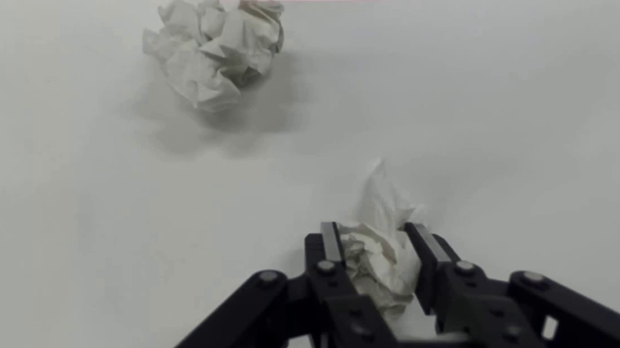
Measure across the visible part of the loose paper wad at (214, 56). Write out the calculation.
Real size ~ 4.4 cm
Edges: (151, 56), (274, 56)
Apparent size = 274 - 151 = 123 px
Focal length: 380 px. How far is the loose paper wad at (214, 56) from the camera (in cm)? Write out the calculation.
Distance from the camera = focal length * real size / apparent size = 380 * 4.4 / 123 = 13.6 cm
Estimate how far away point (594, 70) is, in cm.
17.0
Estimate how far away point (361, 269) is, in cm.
15.7
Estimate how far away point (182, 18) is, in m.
0.137
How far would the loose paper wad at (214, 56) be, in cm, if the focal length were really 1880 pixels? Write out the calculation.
Distance from the camera = focal length * real size / apparent size = 1880 * 4.4 / 123 = 67.3 cm
